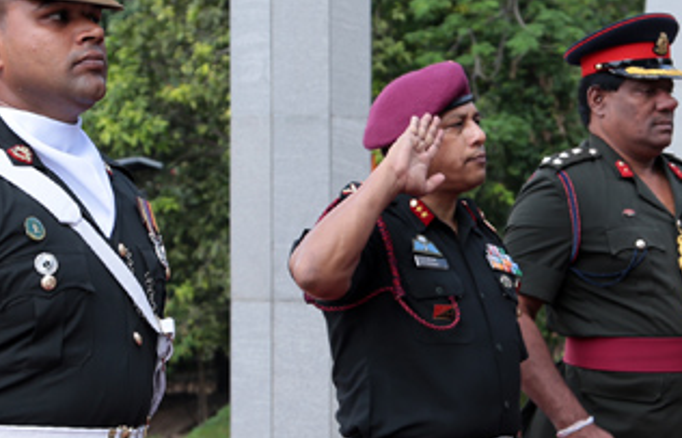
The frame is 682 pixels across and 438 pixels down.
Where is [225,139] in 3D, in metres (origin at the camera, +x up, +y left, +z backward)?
(1.07, 1.55, -23.99)

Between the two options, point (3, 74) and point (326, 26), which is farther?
point (326, 26)

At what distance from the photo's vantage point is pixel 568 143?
22.4 m

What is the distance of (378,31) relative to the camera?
22.5 m

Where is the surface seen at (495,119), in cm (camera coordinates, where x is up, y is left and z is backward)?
(121, -188, -2137)

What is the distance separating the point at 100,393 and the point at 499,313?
4.19 ft

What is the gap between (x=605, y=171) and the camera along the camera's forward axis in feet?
16.2

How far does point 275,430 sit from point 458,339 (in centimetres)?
328

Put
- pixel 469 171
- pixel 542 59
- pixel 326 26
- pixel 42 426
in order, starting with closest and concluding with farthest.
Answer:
pixel 42 426 → pixel 469 171 → pixel 326 26 → pixel 542 59

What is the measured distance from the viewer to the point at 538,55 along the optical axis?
71.6 ft

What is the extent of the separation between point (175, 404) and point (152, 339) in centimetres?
3025

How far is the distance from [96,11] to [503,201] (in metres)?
18.7

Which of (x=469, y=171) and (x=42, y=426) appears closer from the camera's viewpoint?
(x=42, y=426)

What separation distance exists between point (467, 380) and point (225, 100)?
1895 centimetres

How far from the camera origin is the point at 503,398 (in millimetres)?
4097

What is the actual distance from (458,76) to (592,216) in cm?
87

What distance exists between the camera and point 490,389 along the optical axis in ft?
13.3

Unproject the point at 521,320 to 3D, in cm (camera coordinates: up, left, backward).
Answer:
(-27, -48, -467)

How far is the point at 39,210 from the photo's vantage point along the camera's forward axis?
319 centimetres

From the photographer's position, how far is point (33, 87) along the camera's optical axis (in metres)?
3.31

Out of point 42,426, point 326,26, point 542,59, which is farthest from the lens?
point 542,59

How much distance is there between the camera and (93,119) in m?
24.3

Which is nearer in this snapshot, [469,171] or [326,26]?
[469,171]
